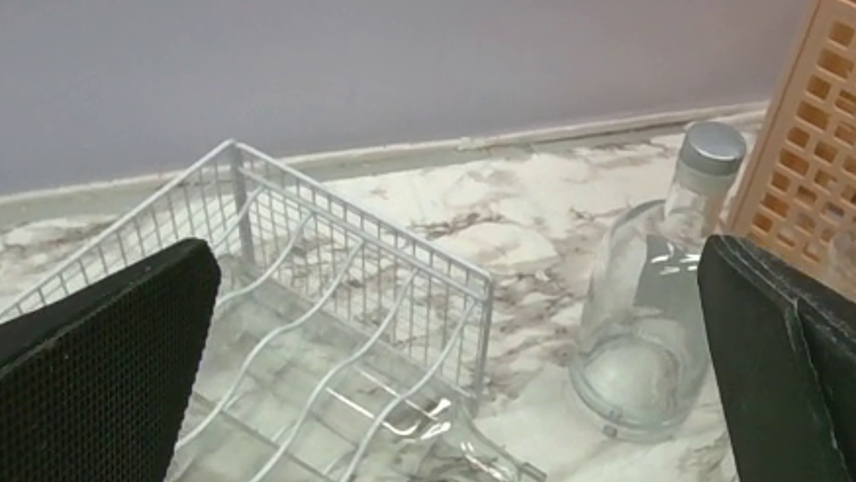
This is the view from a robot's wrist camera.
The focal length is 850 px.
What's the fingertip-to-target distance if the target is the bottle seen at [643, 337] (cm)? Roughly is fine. 39 cm
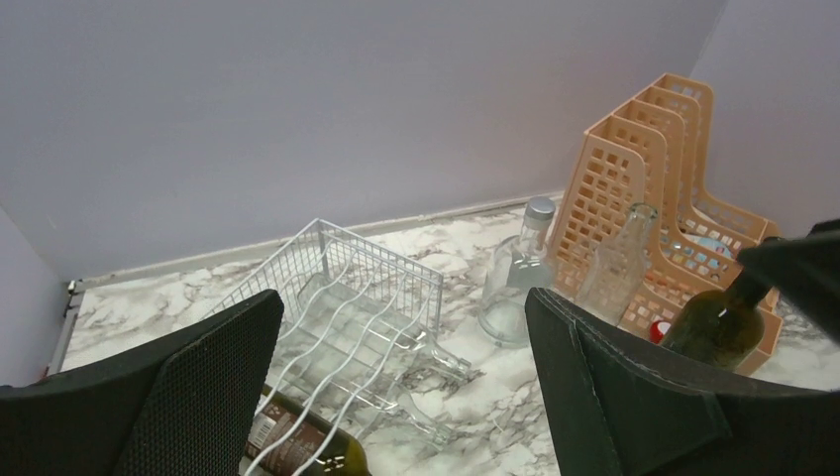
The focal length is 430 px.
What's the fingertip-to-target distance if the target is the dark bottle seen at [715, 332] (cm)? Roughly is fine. 42 cm
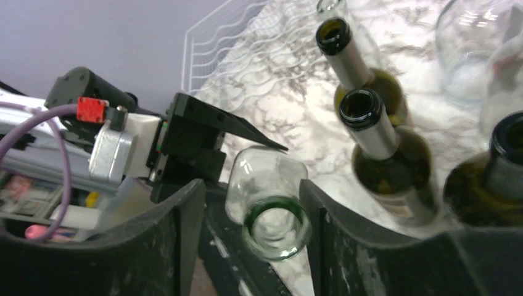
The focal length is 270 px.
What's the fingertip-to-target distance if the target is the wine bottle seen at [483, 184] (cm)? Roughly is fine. 16 cm
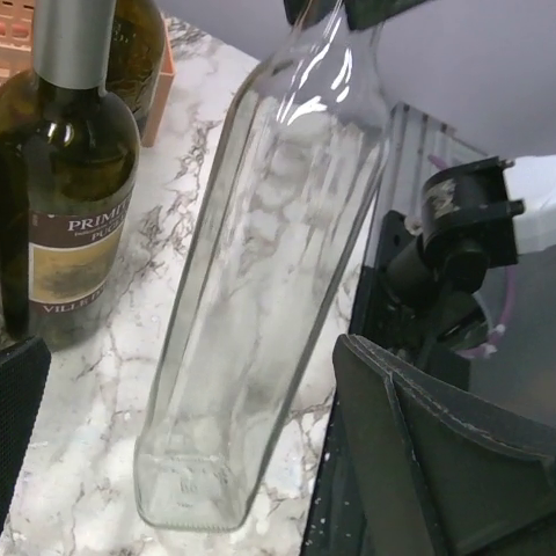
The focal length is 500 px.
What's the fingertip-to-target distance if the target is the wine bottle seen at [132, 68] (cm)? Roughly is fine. 19 cm
